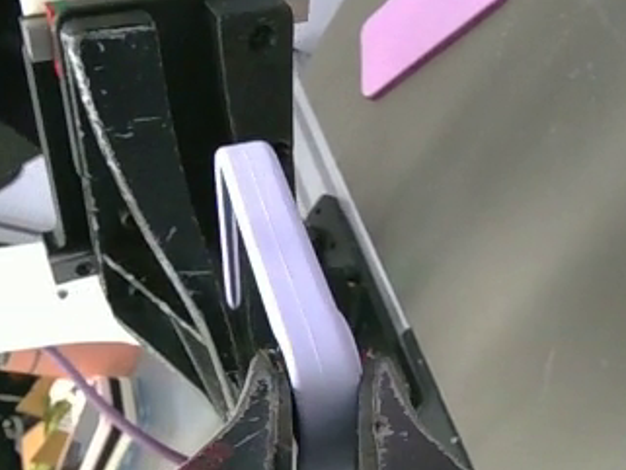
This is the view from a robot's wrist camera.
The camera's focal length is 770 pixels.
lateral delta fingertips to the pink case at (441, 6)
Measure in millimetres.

63 mm right

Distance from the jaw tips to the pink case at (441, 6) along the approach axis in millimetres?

381 mm

